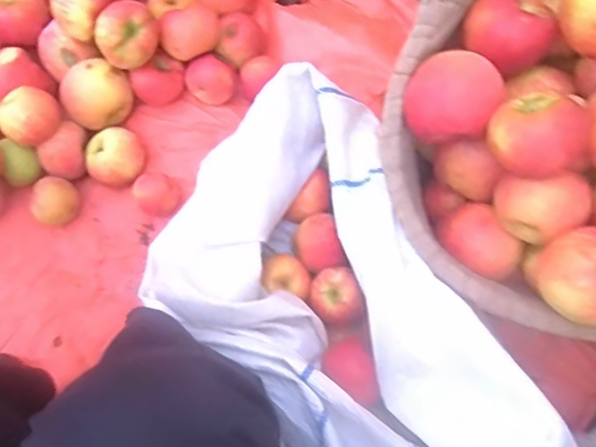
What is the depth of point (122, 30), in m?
0.629
